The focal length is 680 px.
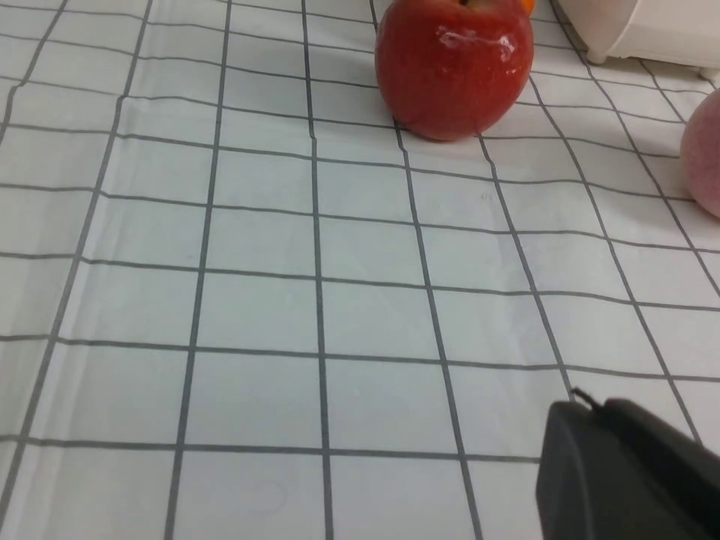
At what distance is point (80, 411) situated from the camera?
0.697 ft

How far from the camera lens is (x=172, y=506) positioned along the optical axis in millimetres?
198

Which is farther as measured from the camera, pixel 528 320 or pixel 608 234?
pixel 608 234

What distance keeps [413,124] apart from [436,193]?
0.046 metres

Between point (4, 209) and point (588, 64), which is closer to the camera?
point (4, 209)

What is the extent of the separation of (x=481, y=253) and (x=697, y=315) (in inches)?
3.89

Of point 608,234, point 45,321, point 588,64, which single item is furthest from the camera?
point 588,64

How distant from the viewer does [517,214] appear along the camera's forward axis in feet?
1.098

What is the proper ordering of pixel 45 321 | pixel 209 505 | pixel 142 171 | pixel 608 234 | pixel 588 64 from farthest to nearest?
pixel 588 64 > pixel 608 234 > pixel 142 171 > pixel 45 321 > pixel 209 505

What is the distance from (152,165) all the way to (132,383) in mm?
118

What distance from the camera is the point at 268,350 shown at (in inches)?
9.64

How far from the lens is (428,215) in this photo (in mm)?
320

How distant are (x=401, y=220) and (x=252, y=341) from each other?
101mm

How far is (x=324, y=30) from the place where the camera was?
0.427 metres

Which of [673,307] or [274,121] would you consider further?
[274,121]

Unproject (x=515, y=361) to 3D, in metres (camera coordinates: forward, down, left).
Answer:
(0.267, 0.036, -0.060)

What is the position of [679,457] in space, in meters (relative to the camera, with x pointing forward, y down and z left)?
(0.098, 0.026, -0.045)

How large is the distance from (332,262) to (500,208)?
0.099 m

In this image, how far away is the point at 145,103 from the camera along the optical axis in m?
0.335

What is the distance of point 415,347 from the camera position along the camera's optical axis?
0.261m

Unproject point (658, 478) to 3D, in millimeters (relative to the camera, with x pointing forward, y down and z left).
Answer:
(94, 28, -40)

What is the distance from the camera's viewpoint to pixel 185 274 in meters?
0.262

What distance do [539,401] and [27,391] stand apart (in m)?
0.179
